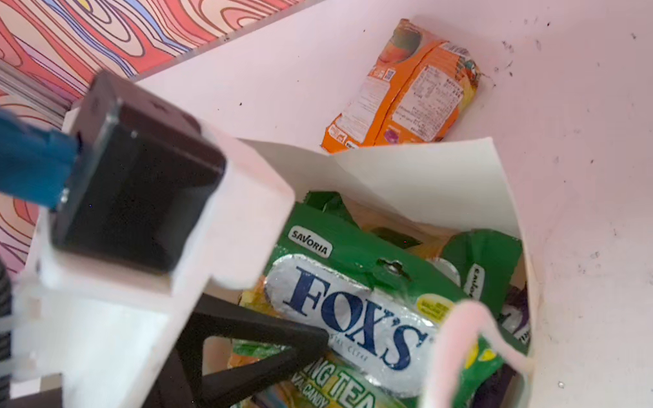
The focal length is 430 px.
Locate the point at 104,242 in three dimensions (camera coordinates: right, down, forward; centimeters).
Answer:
(-4.5, 0.8, 8.6)

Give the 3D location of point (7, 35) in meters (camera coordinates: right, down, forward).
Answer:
(-0.558, -0.272, 0.761)

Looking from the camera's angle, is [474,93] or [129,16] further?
[129,16]

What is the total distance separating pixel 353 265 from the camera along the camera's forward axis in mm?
210

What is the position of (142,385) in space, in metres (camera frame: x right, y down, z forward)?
(-0.046, 0.043, 0.104)

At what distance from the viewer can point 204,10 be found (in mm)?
687

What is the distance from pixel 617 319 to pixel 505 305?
0.520 ft

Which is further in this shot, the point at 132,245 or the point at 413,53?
the point at 413,53

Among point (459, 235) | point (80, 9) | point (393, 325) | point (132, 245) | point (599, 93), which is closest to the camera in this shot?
point (132, 245)

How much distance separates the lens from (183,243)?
0.093 meters

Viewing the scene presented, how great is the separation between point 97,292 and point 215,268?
2.4cm

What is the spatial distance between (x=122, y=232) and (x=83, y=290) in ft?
0.042

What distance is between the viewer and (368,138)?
458 mm

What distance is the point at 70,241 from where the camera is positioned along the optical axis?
83 mm

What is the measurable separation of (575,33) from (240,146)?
1.402ft

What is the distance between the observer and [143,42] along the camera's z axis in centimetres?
75.1

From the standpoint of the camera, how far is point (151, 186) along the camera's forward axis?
8.5cm

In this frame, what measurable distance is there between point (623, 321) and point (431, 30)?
1.095 ft

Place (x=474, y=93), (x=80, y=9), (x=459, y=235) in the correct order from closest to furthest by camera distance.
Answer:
(x=459, y=235), (x=474, y=93), (x=80, y=9)

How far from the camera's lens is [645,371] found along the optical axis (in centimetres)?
30.2

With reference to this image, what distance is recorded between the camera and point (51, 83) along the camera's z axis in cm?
86.0

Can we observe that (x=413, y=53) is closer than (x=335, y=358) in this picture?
No

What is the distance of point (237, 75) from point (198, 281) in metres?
0.589
